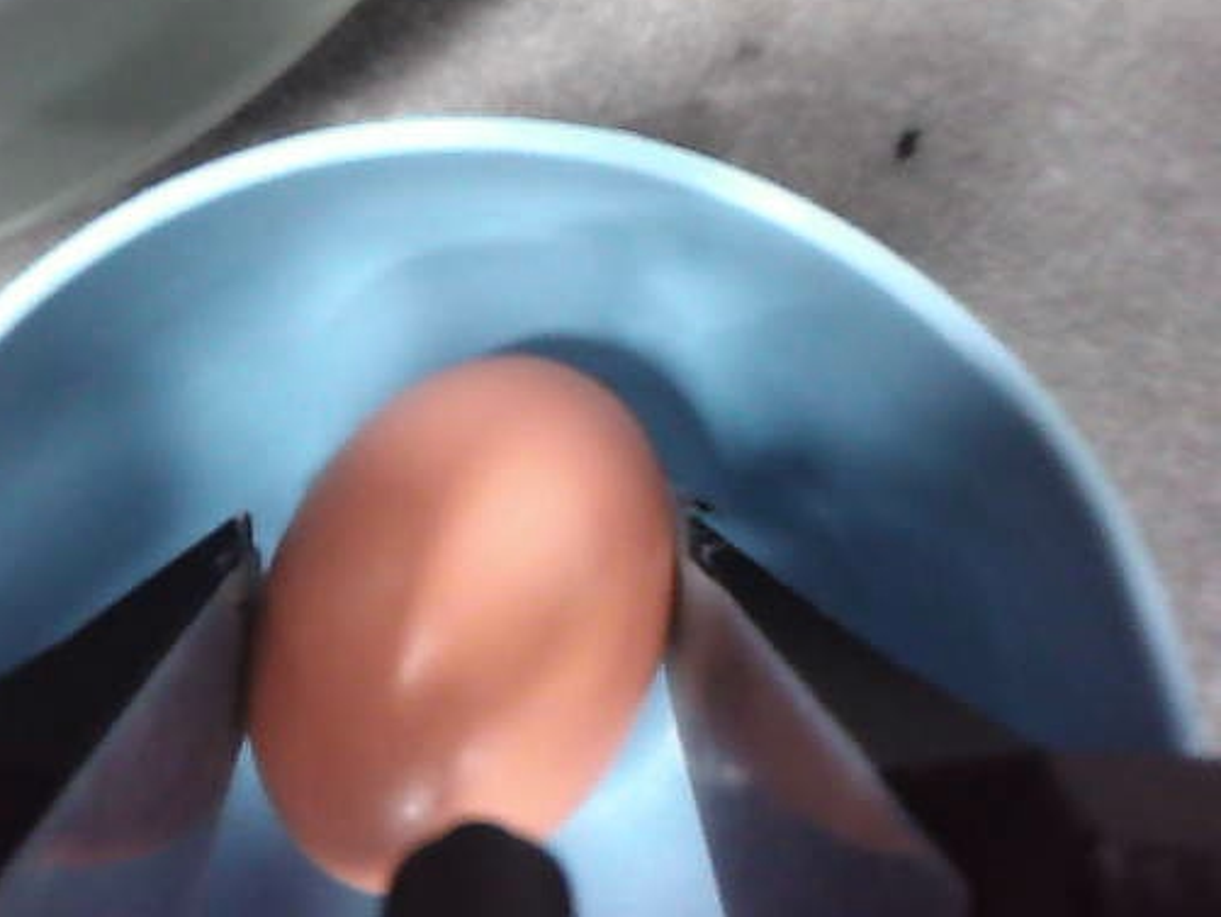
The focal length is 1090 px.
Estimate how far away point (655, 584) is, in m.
0.114
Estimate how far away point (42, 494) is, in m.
0.115
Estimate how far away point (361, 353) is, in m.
0.131
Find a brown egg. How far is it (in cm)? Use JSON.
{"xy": [473, 577], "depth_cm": 10.5}
